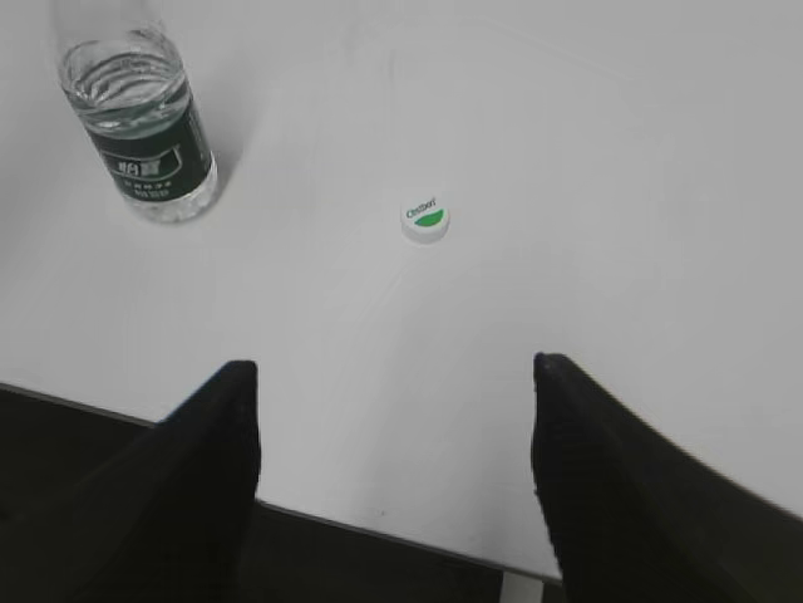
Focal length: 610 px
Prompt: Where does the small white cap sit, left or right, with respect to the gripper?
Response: Right.

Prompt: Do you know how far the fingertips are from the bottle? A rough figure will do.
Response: 25 cm.

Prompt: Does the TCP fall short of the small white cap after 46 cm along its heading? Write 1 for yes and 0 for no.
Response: 0

